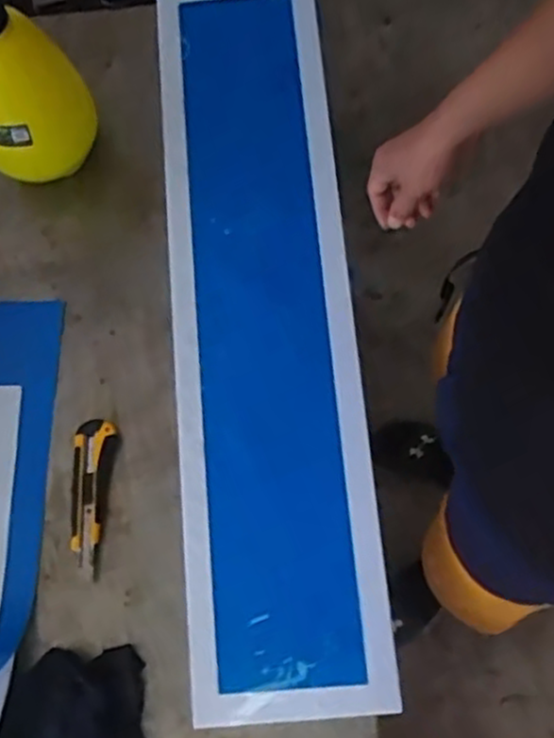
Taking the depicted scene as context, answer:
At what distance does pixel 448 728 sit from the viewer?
1.320m

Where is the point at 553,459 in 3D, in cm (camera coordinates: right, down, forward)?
(19.7, 6.5, 54.0)

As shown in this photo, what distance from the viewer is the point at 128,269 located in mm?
899

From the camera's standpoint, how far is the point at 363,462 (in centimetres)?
80.4

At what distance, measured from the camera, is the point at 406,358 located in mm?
1597

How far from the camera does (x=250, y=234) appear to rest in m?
0.884

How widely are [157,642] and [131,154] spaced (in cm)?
59.6

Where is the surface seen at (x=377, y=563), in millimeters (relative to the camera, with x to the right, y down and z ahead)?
(102, 200, 762)

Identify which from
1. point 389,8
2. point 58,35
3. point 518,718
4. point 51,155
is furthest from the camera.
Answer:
point 389,8

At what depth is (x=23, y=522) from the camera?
782mm

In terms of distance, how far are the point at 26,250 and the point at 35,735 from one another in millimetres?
535

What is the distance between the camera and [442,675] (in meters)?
1.366

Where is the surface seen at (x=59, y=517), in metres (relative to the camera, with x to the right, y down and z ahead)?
(-0.228, 0.156, 0.778)

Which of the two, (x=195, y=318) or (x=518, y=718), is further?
(x=518, y=718)

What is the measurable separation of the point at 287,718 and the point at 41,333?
0.487 m

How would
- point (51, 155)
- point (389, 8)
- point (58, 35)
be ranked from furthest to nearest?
point (389, 8)
point (58, 35)
point (51, 155)

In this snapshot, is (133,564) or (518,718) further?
(518,718)

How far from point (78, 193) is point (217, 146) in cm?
18.0

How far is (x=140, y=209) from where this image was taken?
94.8 centimetres

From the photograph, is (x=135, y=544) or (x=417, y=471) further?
(x=417, y=471)

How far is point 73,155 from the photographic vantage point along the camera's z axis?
2.848 ft

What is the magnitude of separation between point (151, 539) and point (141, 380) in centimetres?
18.0

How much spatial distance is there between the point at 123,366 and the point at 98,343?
0.039m
